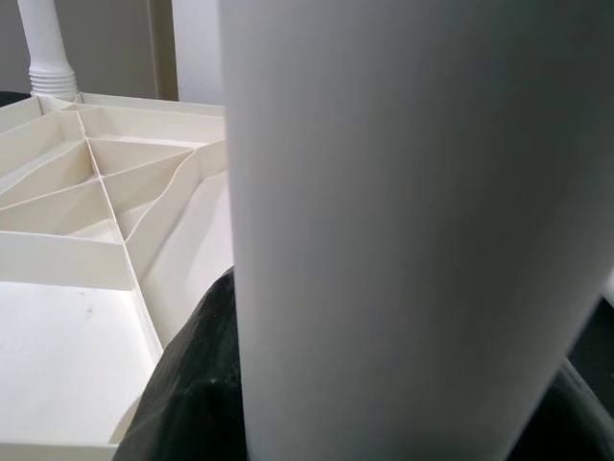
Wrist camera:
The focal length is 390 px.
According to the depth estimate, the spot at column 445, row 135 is 41 mm from the camera.
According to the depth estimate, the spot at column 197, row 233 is 302 mm from the camera.
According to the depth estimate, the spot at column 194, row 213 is 330 mm from the camera.
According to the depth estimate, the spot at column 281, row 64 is 44 mm from the camera.
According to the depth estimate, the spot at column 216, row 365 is 62 mm from the camera.
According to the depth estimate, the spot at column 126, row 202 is 319 mm from the camera.
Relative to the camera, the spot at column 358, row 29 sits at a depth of 40 mm.
